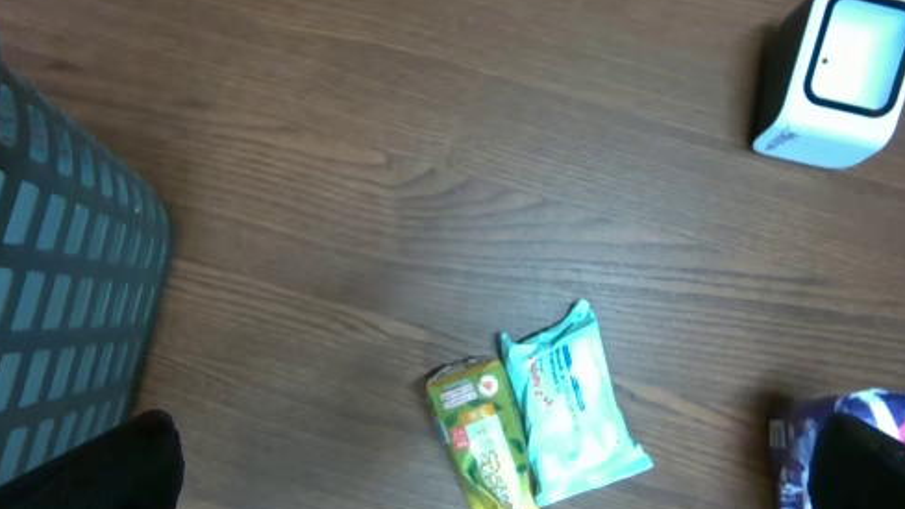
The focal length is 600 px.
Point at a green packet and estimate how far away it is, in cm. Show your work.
Location: (469, 387)
Endpoints: (457, 474), (526, 449)
Apparent span = √((526 - 457)² + (474 - 449)²) = 73 px
True span ≈ 5.1 cm
Distance from the camera = focal length × true span / apparent span = 600 × 5.1 / 73 = 41.9 cm
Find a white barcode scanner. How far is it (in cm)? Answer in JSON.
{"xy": [843, 54], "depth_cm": 44.0}
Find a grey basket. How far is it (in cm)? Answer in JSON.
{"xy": [32, 228], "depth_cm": 25.2}
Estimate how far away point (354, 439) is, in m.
0.44
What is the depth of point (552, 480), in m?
0.42
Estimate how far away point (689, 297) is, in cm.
48.0
